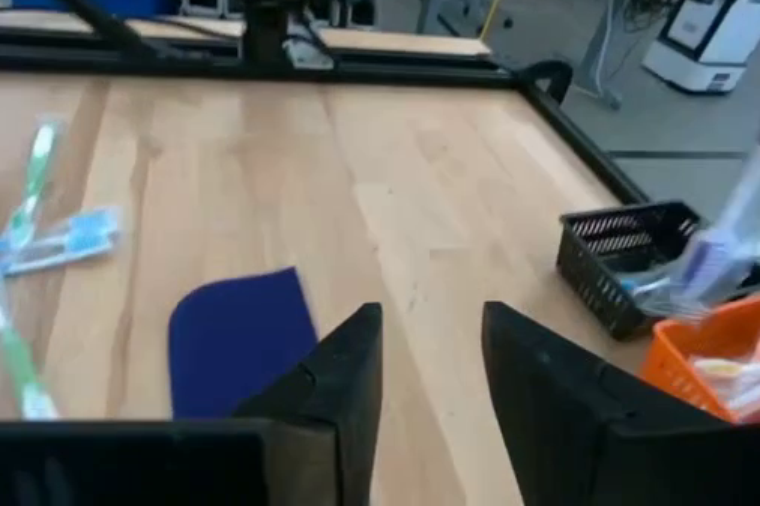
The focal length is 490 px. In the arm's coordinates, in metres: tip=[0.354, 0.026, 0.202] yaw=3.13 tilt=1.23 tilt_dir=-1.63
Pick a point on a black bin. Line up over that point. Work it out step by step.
Black bin: at (619, 240)
Going straight down, the gripper lands: below the picture
Error right in the picture ≈ 0.238 m
Error up in the picture ≈ 0.279 m
Picture right, in the arm's axes = (cos(yaw), sin(yaw)) = (cos(3.13), sin(3.13)) = (-1.000, 0.012)
Picture up, in the arm's axes = (-sin(yaw), cos(yaw)) = (-0.012, -1.000)
Move = error right × picture right + error up × picture up = 0.238 × (-1.000, 0.012) + 0.279 × (-0.012, -1.000) = (-0.241, -0.276) m
Goal = tip + move = (0.354, 0.026) + (-0.241, -0.276) = (0.113, -0.250) m
Length of the move = √((-0.241)² + (-0.276)²) = 0.366 m
Lined up to begin with (within 0.02 m)? 0.366 ≥ 0.02, so no
